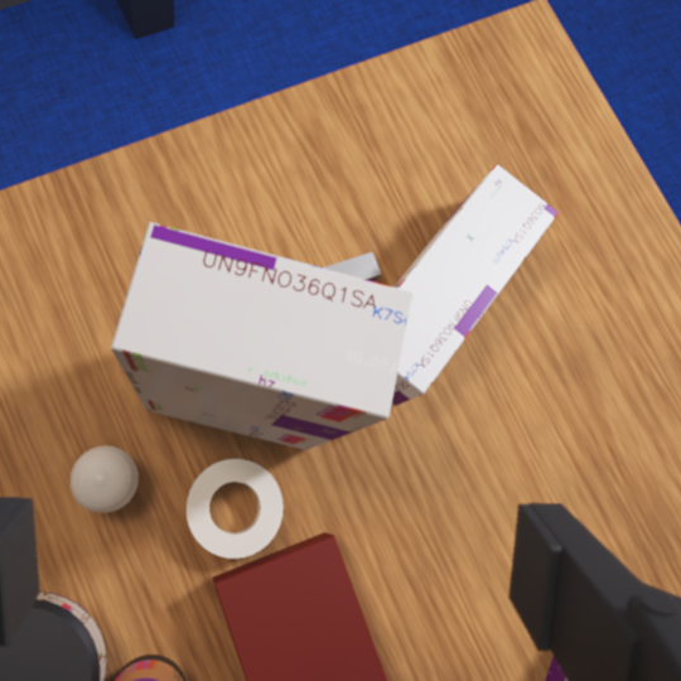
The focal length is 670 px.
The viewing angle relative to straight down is 18°.
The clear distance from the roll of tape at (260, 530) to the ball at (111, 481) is 32 millimetres.
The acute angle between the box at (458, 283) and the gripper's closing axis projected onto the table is 52°.
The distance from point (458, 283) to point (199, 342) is 224 millimetres.
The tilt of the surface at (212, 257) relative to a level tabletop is 0°.
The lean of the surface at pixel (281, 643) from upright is 90°.
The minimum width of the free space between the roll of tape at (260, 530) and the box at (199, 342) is 17 millimetres.
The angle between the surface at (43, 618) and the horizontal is 0°.
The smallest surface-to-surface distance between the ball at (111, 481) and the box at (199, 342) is 30 millimetres.
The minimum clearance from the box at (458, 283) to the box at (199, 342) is 15 millimetres.
